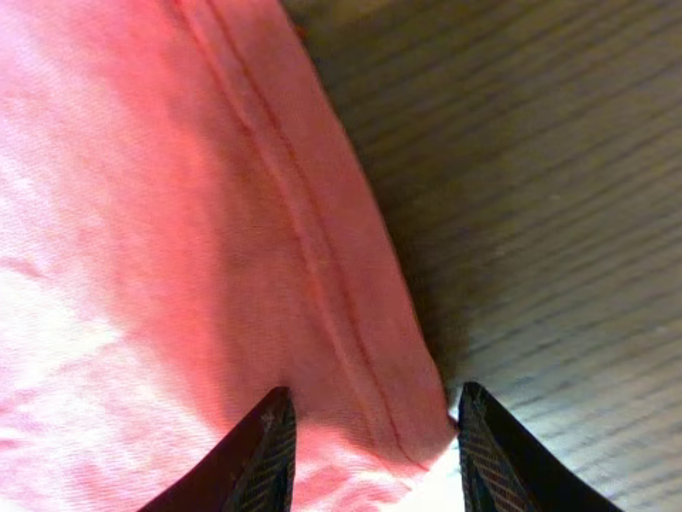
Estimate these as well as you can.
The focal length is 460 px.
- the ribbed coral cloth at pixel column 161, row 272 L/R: left
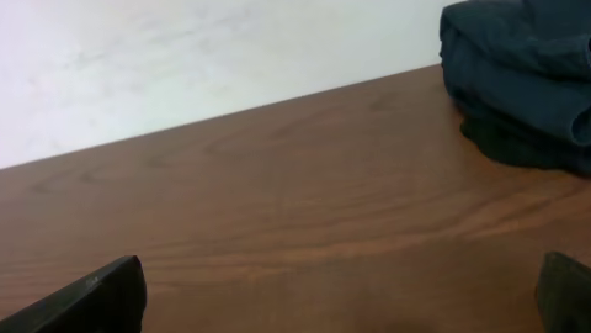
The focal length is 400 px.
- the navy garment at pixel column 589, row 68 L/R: right
